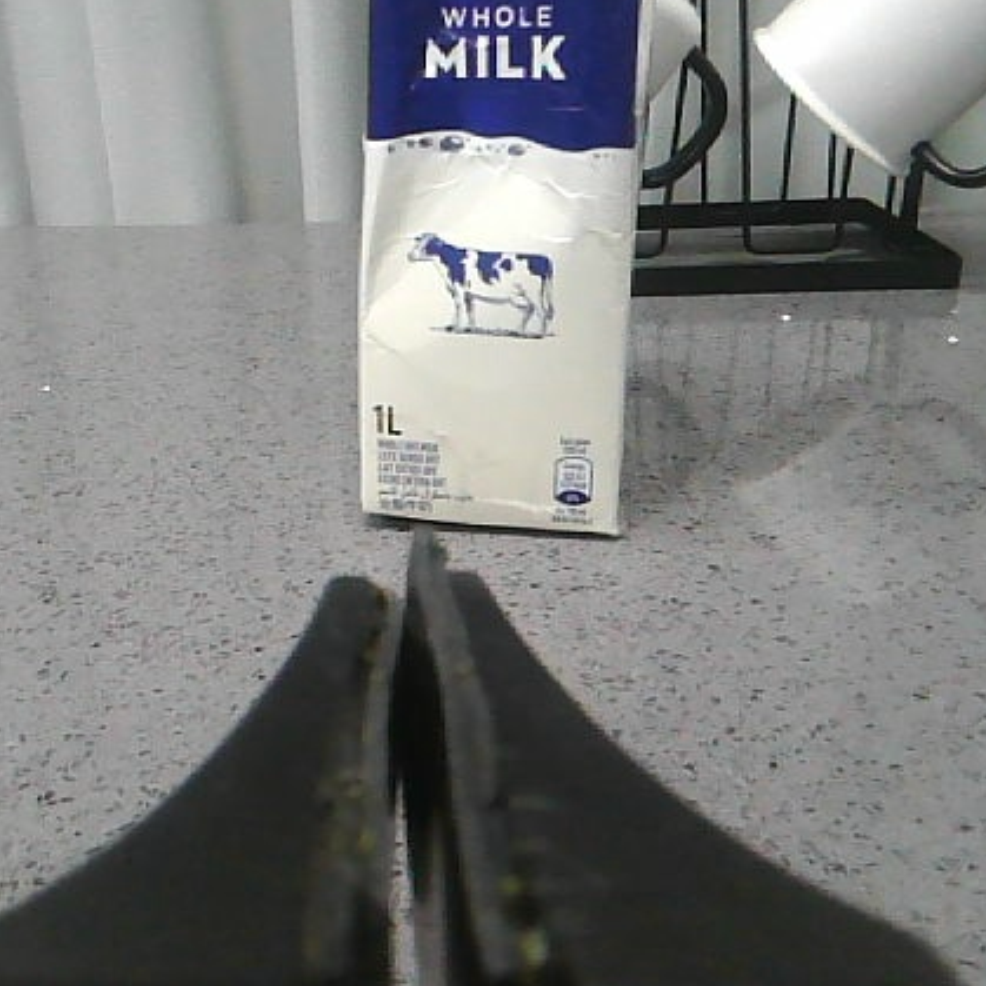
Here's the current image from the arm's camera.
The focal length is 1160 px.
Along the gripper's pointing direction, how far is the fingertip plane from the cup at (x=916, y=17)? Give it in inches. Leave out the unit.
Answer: 15.3
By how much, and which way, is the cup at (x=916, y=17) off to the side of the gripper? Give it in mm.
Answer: right 212
